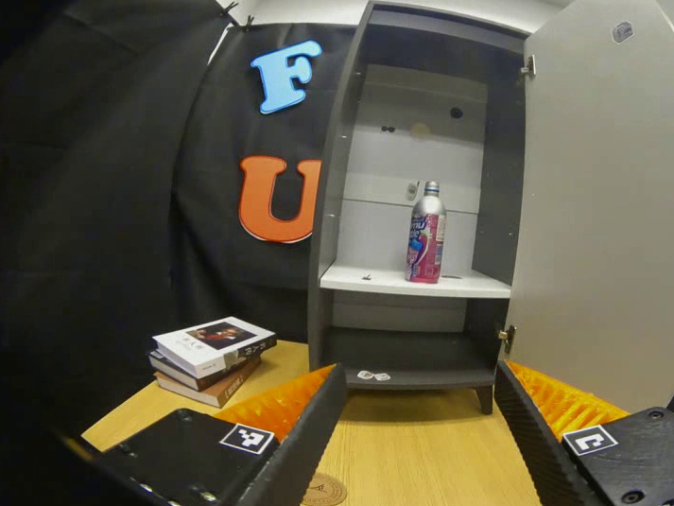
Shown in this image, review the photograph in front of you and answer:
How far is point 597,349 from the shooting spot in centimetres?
23.6

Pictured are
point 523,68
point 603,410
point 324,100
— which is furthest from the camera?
point 324,100

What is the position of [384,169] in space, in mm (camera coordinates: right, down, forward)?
(108, -228, 699)

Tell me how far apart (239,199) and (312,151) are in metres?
0.285

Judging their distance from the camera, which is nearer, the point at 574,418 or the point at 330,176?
the point at 574,418

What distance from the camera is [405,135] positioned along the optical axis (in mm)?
683

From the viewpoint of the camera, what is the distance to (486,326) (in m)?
0.553

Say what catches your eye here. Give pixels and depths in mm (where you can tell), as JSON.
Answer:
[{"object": "bottle", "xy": [425, 234], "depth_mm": 478}, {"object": "wooden table", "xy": [414, 468]}, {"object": "coaster", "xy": [323, 490]}, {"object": "open cabinet", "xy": [357, 175], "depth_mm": 707}, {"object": "cabinet door", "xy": [617, 203], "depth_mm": 219}]

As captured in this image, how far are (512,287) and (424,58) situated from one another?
61.8 centimetres

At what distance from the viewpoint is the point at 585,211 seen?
0.276 m

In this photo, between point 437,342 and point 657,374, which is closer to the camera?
point 657,374

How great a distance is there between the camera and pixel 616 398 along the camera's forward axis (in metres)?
0.186

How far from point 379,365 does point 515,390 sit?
0.469 m

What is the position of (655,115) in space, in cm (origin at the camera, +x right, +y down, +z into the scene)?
(30.2, -15.8, 14.0)

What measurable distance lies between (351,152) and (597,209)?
571mm

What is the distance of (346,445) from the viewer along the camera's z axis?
0.436 m

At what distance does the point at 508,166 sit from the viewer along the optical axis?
506 millimetres

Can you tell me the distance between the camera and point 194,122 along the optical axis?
0.918 m
